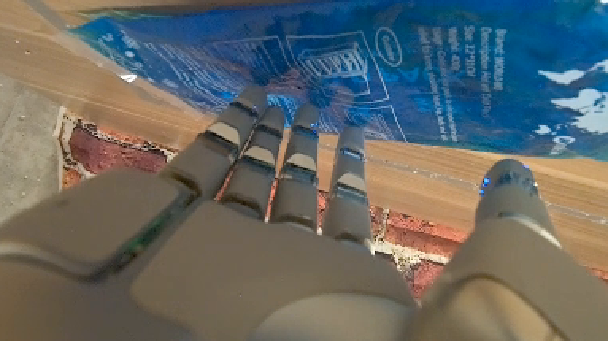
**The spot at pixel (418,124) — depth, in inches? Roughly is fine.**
Depth: 7 in.

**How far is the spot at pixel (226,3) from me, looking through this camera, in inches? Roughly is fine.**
Roughly 6 in.

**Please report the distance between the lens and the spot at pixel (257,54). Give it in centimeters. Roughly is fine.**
Roughly 15 cm.

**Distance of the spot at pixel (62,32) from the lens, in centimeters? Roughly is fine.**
It's about 24 cm away.

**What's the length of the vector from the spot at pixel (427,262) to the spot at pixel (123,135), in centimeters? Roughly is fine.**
The distance is about 55 cm.

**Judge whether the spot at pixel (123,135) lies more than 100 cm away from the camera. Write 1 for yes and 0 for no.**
0

